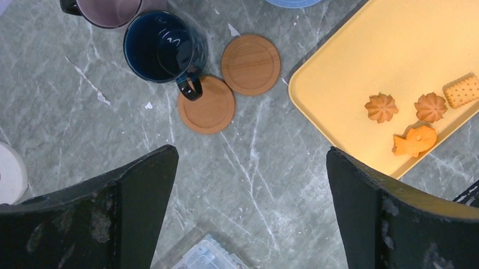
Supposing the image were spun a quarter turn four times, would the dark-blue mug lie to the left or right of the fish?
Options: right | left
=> left
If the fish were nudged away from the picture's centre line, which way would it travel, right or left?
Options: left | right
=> right
